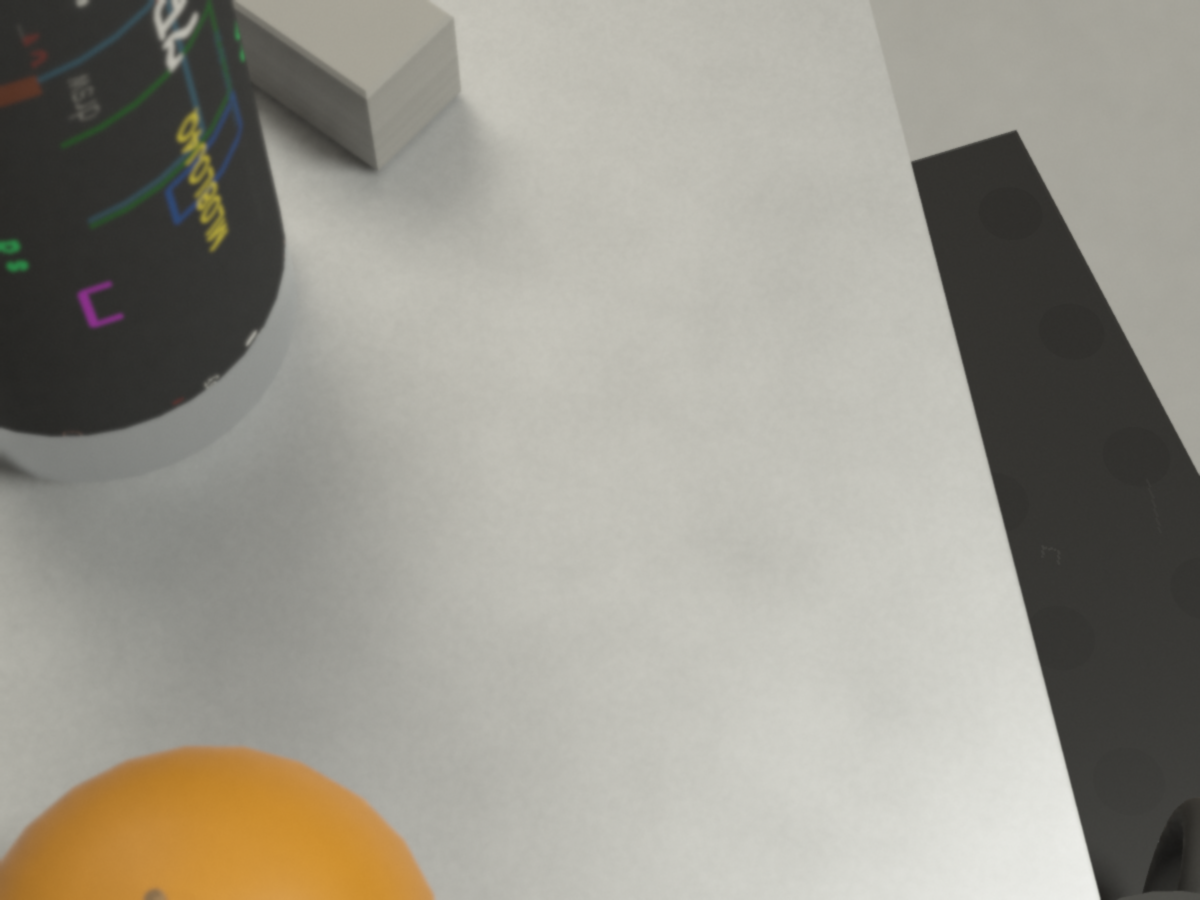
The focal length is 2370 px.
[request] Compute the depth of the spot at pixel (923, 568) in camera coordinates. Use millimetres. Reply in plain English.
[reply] Somewhere near 354 mm.
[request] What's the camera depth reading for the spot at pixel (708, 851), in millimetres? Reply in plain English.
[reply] It's roughly 334 mm from the lens.
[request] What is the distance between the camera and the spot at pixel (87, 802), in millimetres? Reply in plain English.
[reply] I'd estimate 287 mm.
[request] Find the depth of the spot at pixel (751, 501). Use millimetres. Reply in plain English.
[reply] Close to 359 mm.
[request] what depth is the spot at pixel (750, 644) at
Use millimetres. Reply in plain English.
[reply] About 349 mm from the camera.
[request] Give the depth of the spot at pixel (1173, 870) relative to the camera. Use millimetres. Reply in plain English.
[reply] Somewhere near 579 mm.
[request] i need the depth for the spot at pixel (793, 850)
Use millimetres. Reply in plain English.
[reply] It's 334 mm away.
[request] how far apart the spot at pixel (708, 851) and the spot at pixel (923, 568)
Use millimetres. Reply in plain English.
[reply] 55 mm or so.
